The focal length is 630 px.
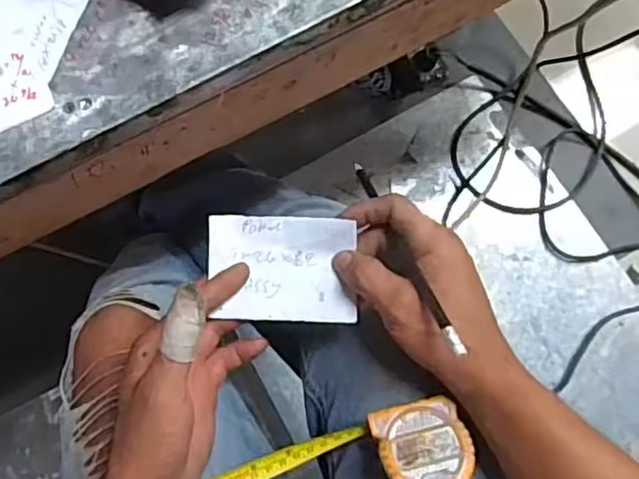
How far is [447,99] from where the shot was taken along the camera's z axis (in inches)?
41.82

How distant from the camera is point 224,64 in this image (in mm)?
320

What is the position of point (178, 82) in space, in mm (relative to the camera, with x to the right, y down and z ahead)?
(-75, -83, 316)

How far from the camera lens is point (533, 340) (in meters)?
1.010

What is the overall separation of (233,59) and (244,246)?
169 millimetres

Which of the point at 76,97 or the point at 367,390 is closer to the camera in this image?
the point at 76,97

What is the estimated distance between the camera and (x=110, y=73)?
31.4 centimetres

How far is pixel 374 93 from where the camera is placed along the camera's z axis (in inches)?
41.20

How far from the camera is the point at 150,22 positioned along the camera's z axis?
1.053ft

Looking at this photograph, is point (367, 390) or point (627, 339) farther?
point (627, 339)

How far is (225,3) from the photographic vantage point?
32.8cm

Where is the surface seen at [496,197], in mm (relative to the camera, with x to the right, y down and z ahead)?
(265, -73, 1023)

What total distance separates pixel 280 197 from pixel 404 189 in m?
0.434

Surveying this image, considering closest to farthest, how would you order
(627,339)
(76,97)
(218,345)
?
(76,97) → (218,345) → (627,339)

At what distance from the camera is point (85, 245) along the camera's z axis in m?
1.119

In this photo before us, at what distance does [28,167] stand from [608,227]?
3.128 ft

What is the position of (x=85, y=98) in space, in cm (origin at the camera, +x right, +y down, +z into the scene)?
(-12.4, -7.5, 31.0)

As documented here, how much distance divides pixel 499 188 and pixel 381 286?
25.95 inches

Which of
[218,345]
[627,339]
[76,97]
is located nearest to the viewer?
[76,97]

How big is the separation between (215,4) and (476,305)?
0.819 ft

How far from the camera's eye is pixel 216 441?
0.452 meters

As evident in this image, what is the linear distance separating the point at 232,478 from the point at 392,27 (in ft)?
1.039
